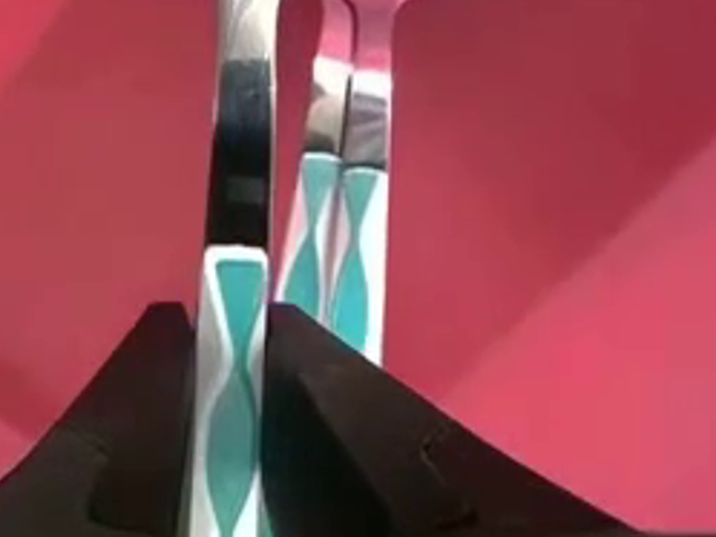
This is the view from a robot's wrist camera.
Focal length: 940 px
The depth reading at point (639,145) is 18 centimeters.
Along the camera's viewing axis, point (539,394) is 20 centimeters out.
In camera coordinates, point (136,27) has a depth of 16 centimeters.
